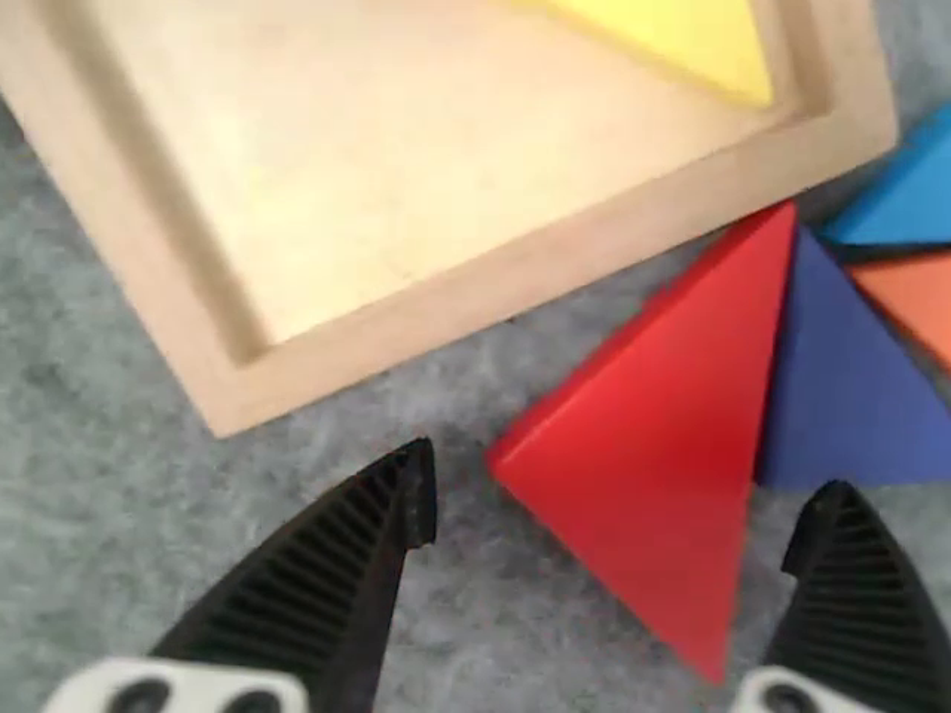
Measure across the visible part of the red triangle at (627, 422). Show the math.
Physical span ≈ 4.2 cm
Edge pixels: (534, 407), (757, 443)
Span in pixels = √((757 - 534)² + (443 - 407)²) = 226 px
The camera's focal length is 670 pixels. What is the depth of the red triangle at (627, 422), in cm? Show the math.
Depth = focal length · physical span / span in pixels = 670 · 4.2 / 226 = 12.5 cm
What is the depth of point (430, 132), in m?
0.110
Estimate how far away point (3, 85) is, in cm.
9.8
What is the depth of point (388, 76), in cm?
10.7
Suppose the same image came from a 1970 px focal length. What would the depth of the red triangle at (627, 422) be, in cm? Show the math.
Depth = focal length · physical span / span in pixels = 1970 · 4.2 / 226 = 36.6 cm
